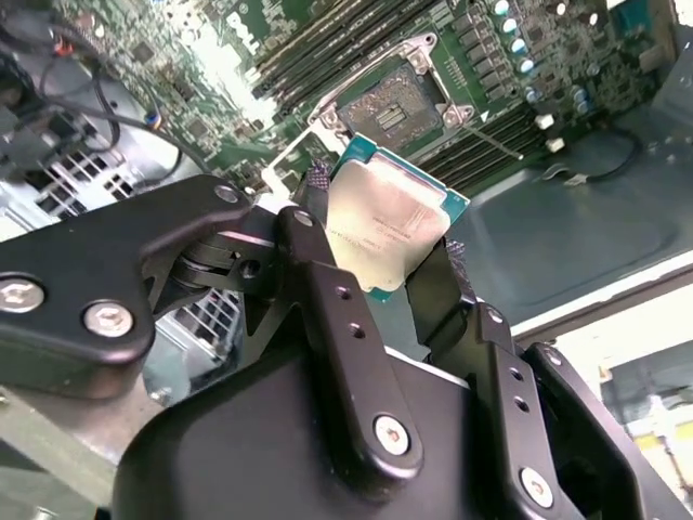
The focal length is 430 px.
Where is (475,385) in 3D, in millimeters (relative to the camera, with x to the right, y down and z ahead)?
(29, 28, 94)

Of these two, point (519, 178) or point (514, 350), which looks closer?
point (514, 350)

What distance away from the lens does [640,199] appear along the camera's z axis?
0.794 feet

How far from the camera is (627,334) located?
1.469 feet

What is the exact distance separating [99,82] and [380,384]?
1.061 feet

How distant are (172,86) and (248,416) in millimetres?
297

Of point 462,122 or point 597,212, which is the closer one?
point 597,212

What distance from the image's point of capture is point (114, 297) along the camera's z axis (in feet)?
0.21

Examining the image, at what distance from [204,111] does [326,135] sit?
0.09 meters

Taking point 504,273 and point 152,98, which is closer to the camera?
point 504,273

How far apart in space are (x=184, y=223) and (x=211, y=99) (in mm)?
249

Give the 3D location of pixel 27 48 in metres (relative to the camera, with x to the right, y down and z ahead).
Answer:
(-0.204, -0.135, 0.274)

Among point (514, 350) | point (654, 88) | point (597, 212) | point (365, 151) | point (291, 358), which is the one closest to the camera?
point (291, 358)

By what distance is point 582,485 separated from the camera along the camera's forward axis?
0.293 ft

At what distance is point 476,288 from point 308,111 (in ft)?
0.56

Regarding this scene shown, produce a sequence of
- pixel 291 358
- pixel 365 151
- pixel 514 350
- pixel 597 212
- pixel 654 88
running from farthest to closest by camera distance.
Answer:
pixel 654 88 > pixel 597 212 > pixel 365 151 > pixel 514 350 > pixel 291 358

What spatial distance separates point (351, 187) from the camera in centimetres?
13.9

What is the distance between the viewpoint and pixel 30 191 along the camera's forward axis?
27.1 centimetres

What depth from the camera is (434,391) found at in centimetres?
8.6

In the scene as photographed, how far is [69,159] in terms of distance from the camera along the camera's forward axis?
1.020 feet

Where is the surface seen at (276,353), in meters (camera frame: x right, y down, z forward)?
(-0.012, 0.017, 0.076)

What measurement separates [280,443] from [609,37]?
0.32 m

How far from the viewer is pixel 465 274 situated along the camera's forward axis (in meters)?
0.14
